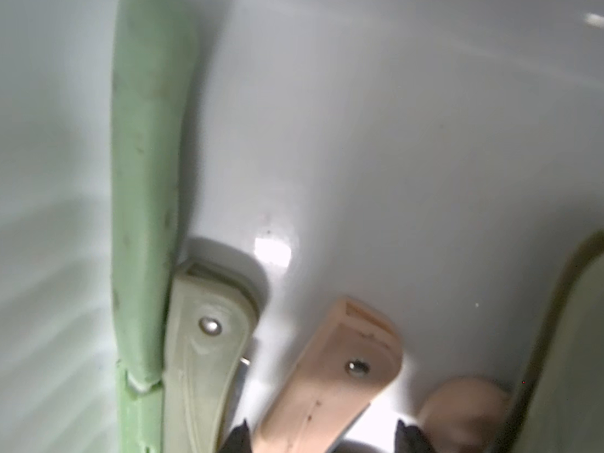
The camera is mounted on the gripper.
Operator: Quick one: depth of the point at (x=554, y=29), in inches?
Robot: approx. 2 inches
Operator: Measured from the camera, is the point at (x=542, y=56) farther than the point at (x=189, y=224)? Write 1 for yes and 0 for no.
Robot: 0
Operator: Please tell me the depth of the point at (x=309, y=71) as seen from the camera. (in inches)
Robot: approx. 3 inches
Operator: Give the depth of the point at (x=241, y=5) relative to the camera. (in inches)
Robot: approx. 3 inches
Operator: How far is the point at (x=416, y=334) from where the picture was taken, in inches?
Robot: approx. 3 inches
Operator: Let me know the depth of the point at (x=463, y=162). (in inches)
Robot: approx. 3 inches
